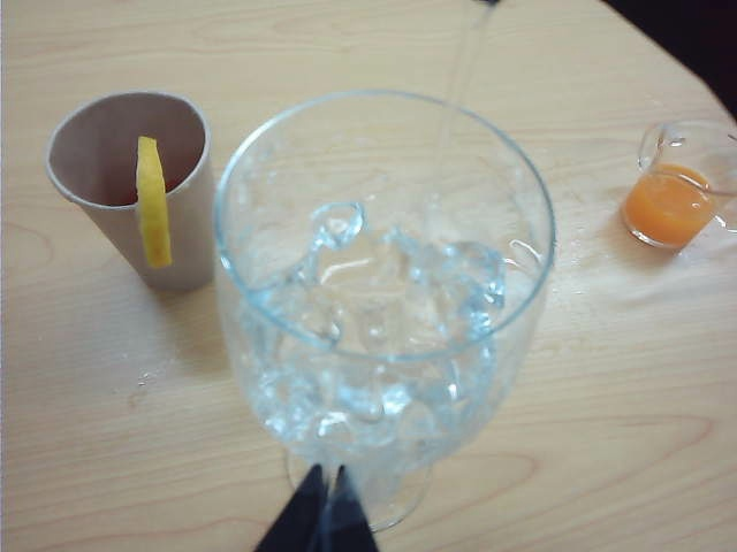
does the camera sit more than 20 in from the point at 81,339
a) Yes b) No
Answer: b)
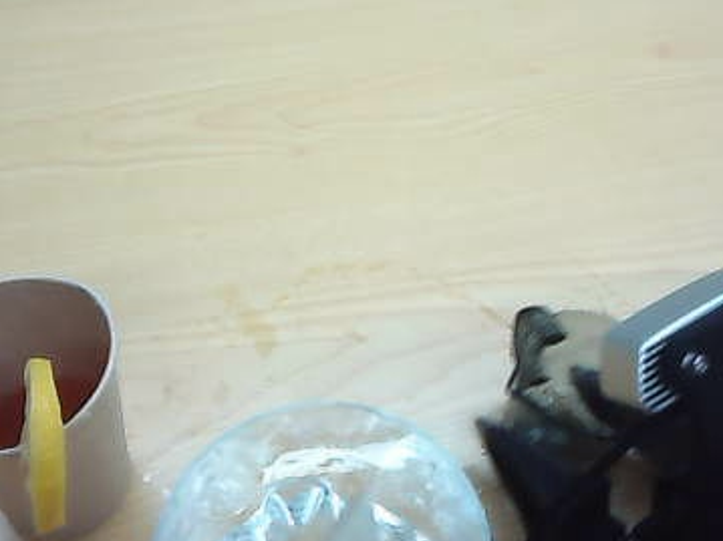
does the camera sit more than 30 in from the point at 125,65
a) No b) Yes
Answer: a)
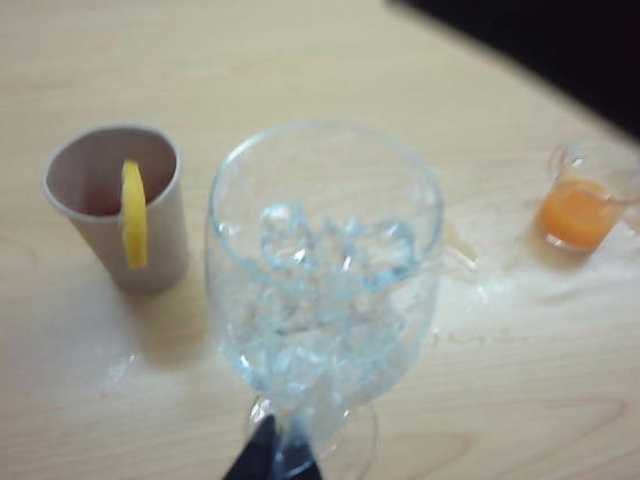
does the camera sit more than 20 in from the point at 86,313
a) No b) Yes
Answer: a)
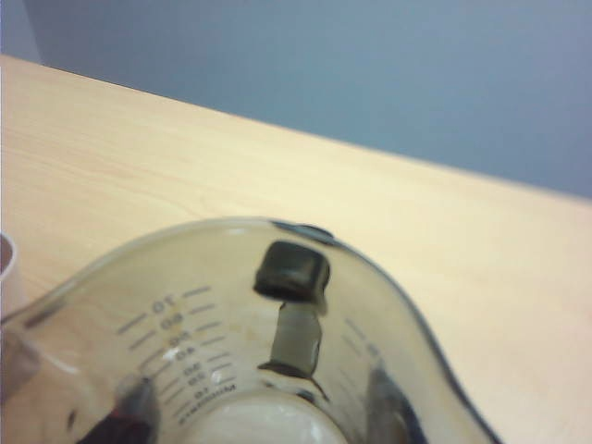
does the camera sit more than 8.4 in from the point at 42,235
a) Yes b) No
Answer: a)
